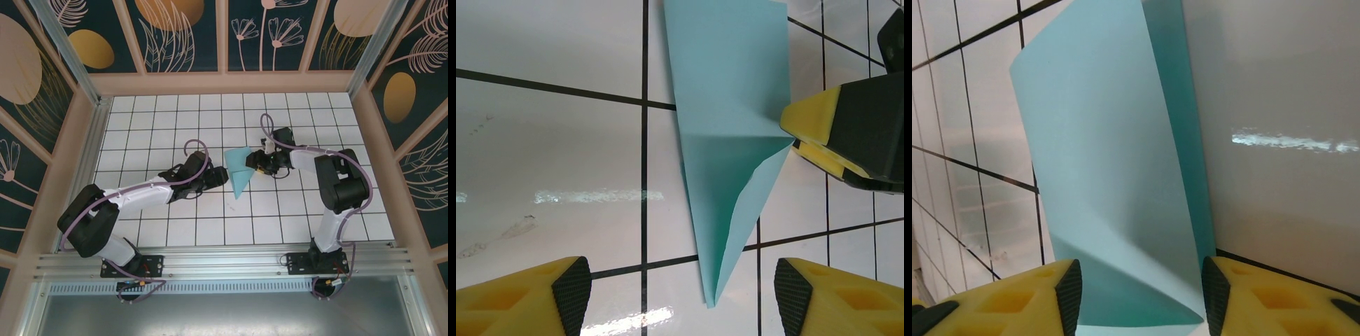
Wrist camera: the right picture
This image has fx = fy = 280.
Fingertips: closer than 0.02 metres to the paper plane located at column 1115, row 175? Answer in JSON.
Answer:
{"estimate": false}
